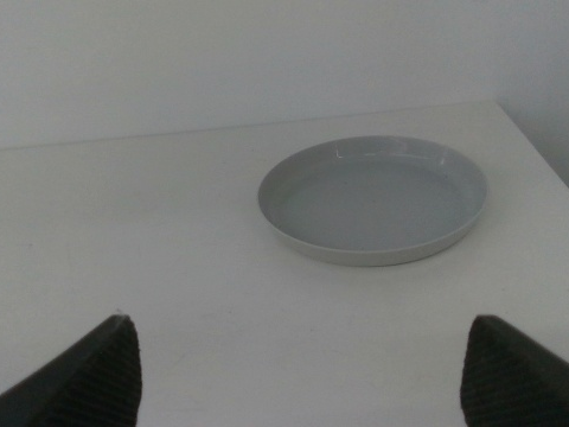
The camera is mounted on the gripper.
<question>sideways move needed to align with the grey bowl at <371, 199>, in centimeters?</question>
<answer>right by 7.5cm</answer>
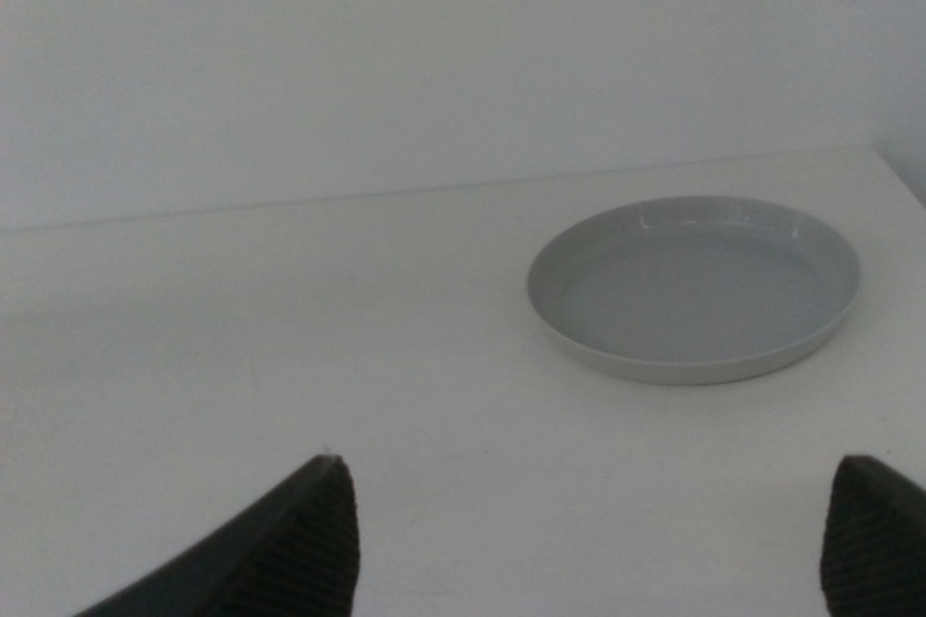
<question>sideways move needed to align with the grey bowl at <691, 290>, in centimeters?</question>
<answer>right by 7.5cm</answer>
